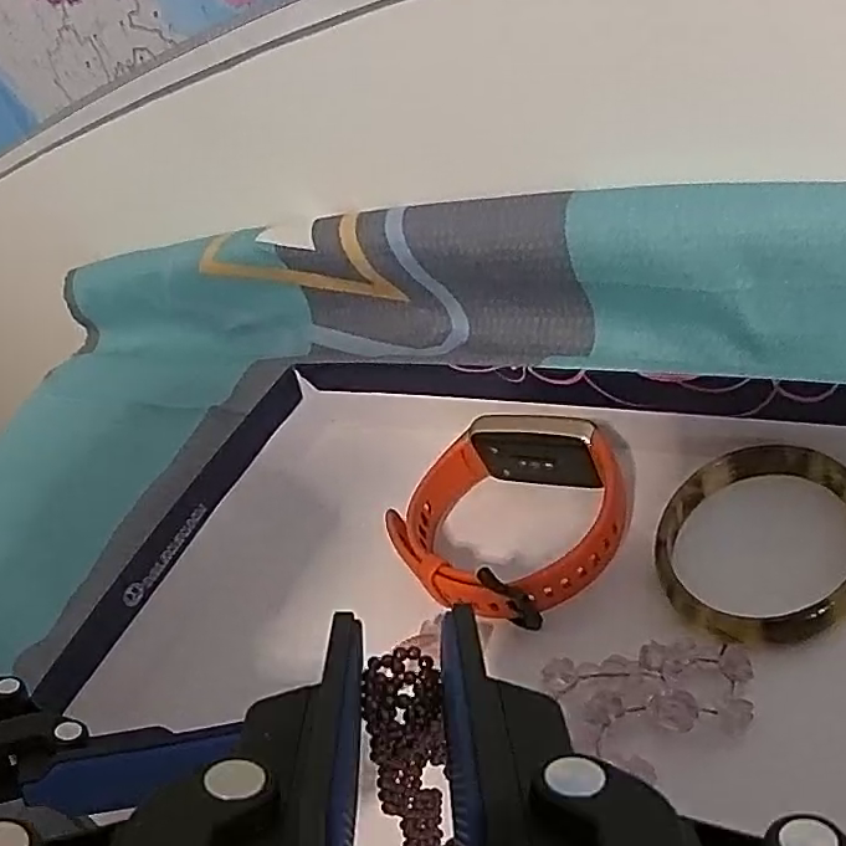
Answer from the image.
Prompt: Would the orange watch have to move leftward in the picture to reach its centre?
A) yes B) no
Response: A

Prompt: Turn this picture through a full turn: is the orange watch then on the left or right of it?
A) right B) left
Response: A

